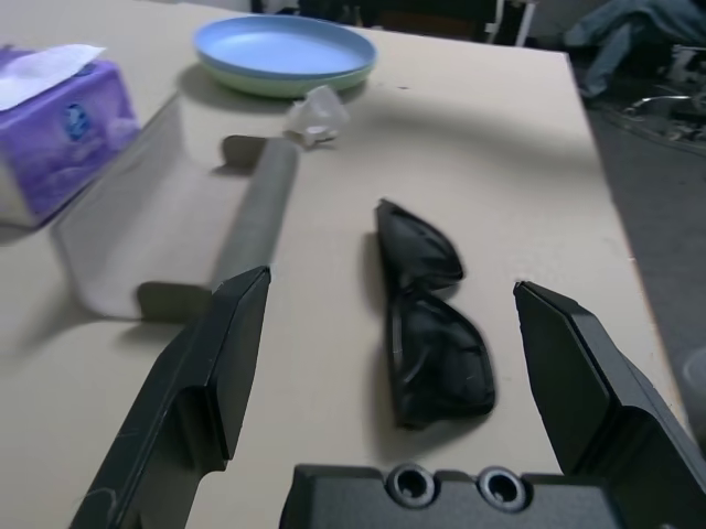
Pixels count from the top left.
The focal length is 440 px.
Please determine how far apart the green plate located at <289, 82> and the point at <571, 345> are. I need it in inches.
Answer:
Just about 15.2 inches.
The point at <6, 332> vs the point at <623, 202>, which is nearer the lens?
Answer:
The point at <6, 332> is closest.
